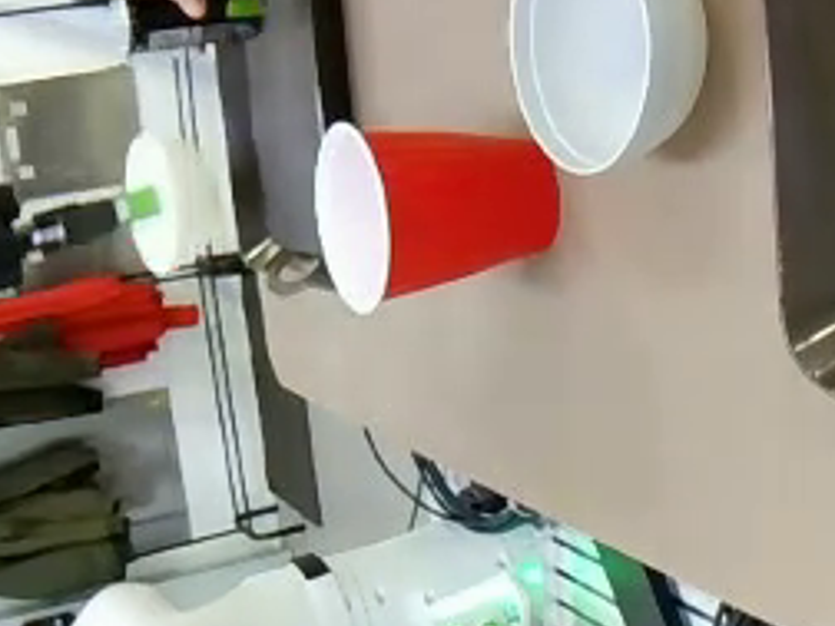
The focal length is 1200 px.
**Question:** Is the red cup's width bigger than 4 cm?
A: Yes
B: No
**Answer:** A

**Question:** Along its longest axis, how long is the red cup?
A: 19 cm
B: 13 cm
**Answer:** B

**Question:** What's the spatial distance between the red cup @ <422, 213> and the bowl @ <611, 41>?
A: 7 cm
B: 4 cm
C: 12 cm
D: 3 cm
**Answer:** C

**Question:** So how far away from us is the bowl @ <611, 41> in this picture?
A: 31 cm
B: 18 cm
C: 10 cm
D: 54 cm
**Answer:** D

